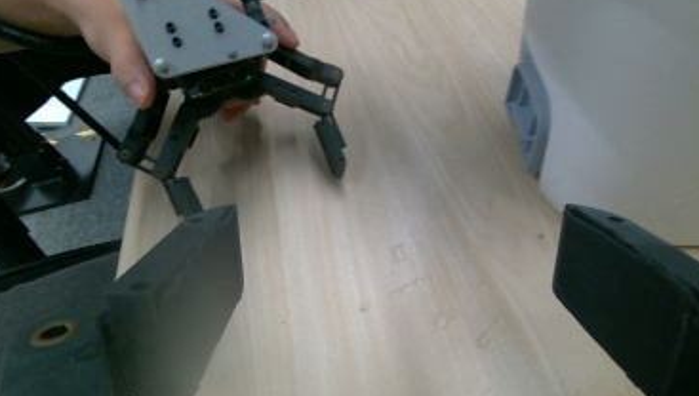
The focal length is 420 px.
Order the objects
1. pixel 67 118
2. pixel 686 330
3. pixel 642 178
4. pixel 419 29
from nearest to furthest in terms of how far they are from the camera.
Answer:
pixel 686 330, pixel 642 178, pixel 419 29, pixel 67 118

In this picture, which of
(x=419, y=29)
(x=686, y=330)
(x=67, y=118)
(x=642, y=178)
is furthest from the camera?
(x=67, y=118)

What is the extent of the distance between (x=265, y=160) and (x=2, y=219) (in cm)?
33.5

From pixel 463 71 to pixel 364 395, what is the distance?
0.266 m

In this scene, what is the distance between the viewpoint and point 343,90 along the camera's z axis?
0.357 m

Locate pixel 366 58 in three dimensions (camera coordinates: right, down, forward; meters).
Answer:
(0.016, -0.129, 0.381)

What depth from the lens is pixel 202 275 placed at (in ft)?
0.261

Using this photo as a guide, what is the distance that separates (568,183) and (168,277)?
214 millimetres

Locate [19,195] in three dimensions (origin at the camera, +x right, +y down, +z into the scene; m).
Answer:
(-1.080, -0.009, 1.379)

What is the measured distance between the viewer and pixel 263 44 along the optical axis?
0.716 ft

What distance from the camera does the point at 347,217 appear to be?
0.885 ft

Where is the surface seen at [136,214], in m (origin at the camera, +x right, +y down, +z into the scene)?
(-0.153, 0.012, 0.300)

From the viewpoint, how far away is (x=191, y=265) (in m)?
0.075

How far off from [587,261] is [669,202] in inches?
6.05

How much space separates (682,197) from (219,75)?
0.251 meters

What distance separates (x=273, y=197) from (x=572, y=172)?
187 mm

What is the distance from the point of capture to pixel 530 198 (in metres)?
0.257

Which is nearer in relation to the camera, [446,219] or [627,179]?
[627,179]

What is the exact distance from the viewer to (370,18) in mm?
426

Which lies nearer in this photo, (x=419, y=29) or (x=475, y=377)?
(x=475, y=377)

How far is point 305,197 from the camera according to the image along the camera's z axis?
0.286 m

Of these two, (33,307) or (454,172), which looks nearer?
(454,172)

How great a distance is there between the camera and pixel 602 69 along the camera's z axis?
167mm
